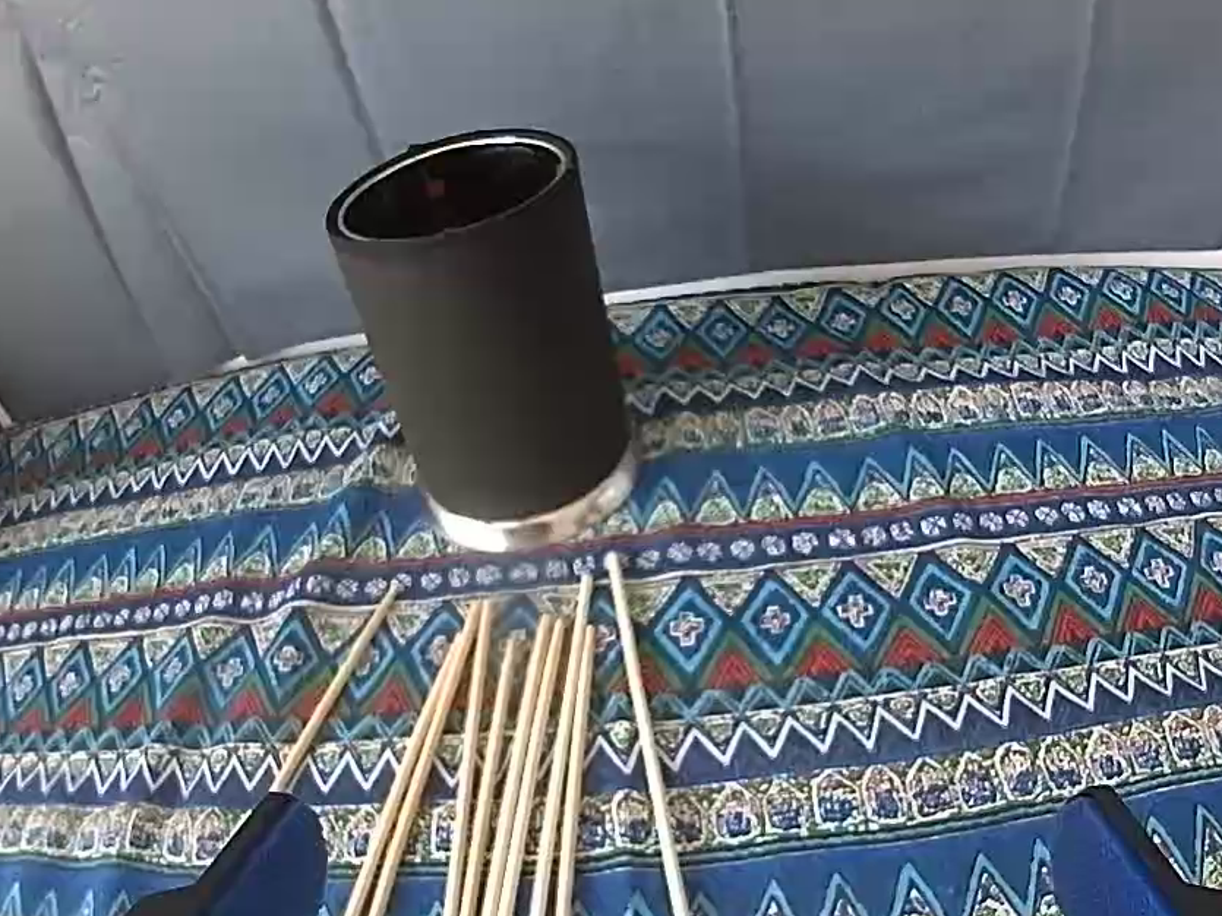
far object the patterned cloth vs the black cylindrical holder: the patterned cloth
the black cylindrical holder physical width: 101 millimeters
